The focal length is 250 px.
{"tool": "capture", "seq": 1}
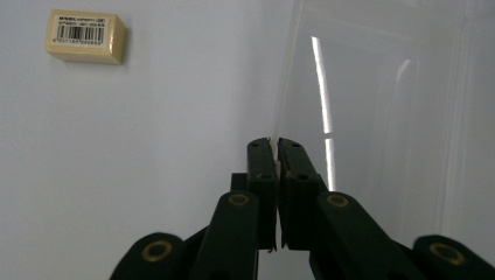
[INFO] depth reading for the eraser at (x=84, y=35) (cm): 12.7
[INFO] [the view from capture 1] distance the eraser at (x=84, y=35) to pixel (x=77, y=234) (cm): 10.1
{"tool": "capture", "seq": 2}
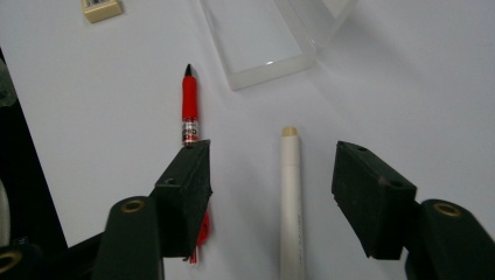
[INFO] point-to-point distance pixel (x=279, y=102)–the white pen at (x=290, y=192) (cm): 7.2
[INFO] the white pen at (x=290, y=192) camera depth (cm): 15.9
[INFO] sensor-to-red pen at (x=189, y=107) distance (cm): 18.8
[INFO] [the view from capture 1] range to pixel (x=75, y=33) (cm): 12.7
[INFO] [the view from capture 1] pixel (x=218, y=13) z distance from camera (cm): 14.4
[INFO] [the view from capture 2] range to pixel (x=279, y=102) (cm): 19.6
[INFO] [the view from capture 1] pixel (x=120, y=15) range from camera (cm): 14.2
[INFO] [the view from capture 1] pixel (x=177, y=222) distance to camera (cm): 13.0
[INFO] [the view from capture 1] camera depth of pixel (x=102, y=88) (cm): 13.7
